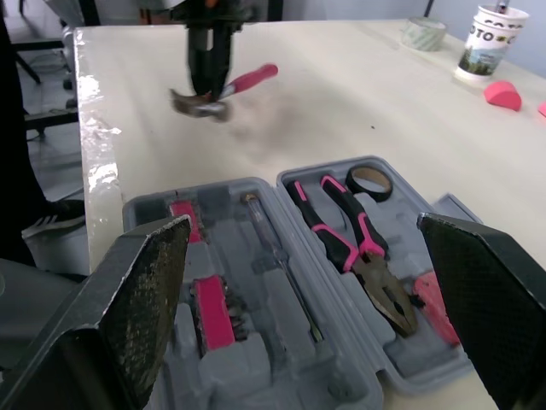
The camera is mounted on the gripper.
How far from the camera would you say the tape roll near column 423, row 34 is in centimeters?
65.6 cm.
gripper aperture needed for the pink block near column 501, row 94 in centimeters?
3.5 cm.
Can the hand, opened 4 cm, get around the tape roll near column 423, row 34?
No.
